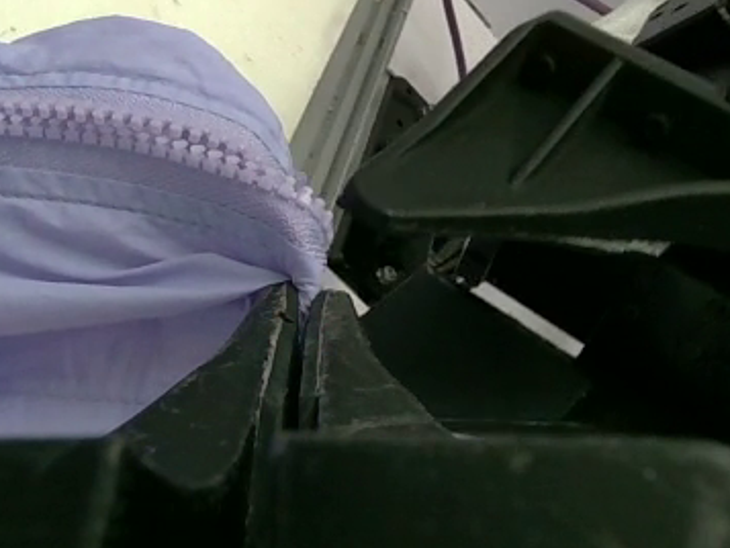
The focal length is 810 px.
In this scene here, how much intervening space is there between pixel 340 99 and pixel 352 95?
0.015 metres

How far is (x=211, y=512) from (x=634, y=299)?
0.599 feet

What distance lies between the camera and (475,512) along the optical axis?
0.034 metres

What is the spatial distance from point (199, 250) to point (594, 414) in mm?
107

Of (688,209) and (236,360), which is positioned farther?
(688,209)

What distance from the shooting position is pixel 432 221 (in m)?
0.152

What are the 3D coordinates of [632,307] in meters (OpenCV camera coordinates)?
(0.070, 0.009, 0.213)

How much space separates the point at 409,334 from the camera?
0.693 feet

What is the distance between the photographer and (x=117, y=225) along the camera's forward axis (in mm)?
168

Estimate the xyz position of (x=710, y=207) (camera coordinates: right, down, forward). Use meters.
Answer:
(0.069, -0.013, 0.163)

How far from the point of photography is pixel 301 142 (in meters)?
0.504

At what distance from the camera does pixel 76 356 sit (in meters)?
0.184

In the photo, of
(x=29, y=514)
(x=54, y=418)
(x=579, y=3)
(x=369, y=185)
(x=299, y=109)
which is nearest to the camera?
(x=29, y=514)

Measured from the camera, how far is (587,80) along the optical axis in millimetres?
183

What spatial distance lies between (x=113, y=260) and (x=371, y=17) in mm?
509

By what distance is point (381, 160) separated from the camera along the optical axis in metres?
0.160

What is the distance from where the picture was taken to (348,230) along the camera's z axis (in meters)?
0.491

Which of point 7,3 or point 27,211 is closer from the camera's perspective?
point 27,211

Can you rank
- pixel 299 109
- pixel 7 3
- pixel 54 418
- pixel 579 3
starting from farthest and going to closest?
pixel 579 3 → pixel 299 109 → pixel 7 3 → pixel 54 418

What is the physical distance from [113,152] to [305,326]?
67mm

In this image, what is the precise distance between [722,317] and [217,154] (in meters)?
0.129

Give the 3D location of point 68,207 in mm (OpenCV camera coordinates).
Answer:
(-63, -14, 169)
